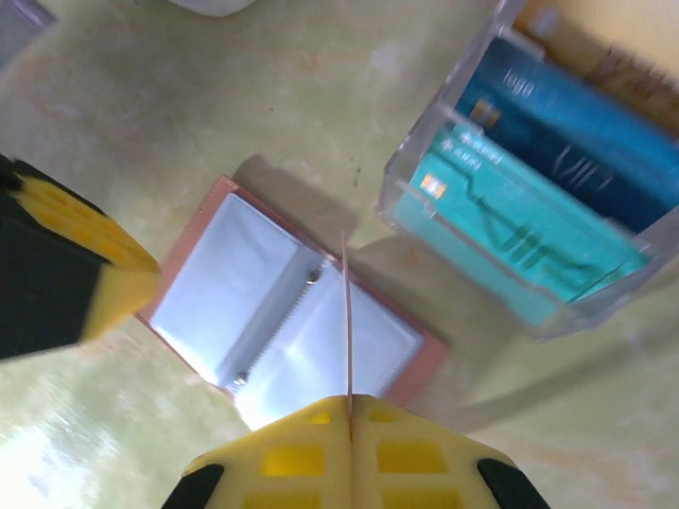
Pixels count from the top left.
depth from camera for the credit cards at pixel (520, 223)
Measure in m.
Answer: Around 0.17 metres
Is the spot at (107, 267) further away from the camera than the spot at (46, 399)? Return a boolean.
Answer: False
Judging from the image, how far is the credit cards at pixel (520, 223) from the spot at (231, 230)? Measure in m.
Answer: Around 0.15 metres
